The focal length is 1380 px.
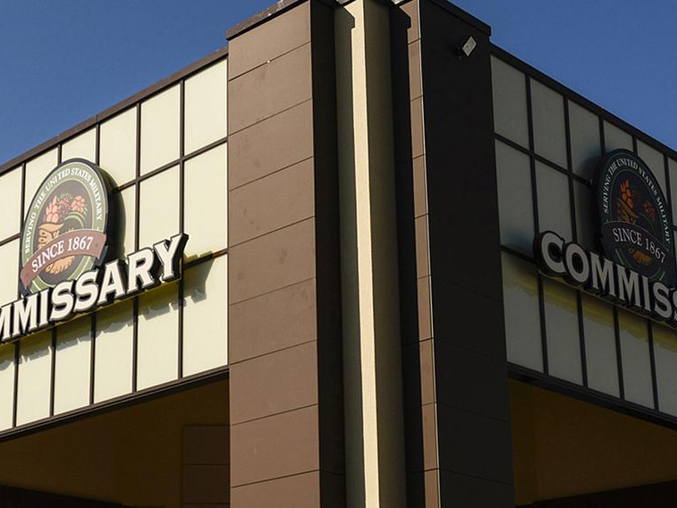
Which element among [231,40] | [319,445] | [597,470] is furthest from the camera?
[597,470]

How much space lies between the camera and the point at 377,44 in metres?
22.9

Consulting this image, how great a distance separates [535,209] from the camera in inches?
969

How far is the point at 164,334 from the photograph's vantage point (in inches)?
953

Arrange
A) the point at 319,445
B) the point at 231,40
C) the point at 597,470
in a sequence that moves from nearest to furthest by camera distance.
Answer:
the point at 319,445, the point at 231,40, the point at 597,470

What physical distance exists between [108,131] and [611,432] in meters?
12.5

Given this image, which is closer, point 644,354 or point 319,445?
point 319,445

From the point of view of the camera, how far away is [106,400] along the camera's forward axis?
983 inches

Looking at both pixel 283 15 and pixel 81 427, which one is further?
pixel 81 427

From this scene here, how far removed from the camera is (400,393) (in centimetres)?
2110

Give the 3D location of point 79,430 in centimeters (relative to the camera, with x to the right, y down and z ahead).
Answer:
(-583, 397, 3114)

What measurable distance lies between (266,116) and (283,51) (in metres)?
1.13

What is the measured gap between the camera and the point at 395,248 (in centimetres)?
2184

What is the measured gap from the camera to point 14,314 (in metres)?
26.8

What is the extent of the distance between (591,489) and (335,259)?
1145 centimetres

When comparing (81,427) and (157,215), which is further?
(81,427)

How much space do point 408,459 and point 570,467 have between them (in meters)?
10.9

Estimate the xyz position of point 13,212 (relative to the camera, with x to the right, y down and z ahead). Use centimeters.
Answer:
(-660, -84, 2818)

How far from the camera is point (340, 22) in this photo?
23141 mm

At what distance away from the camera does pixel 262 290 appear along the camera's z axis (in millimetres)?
22335

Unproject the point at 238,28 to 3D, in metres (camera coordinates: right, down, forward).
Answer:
(-1.75, -3.94, 24.18)

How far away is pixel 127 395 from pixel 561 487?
36.3 ft

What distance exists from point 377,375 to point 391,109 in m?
4.51
